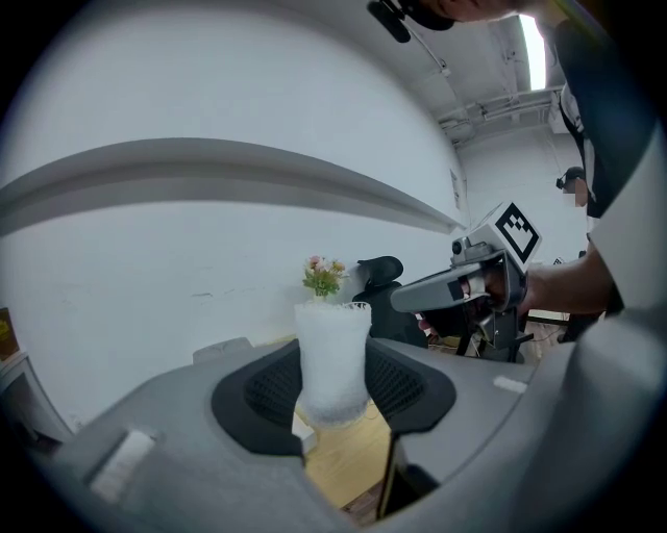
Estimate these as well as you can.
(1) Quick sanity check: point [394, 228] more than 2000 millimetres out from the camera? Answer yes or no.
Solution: no
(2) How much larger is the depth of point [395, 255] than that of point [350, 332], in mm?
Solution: 1061
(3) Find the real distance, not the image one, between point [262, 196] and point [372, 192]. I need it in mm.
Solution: 670
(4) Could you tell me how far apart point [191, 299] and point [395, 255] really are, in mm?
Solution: 1219
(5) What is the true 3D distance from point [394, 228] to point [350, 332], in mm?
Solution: 1185
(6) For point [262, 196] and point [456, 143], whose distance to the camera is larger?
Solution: point [456, 143]
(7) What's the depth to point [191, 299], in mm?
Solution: 453
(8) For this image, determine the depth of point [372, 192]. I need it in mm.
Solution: 940
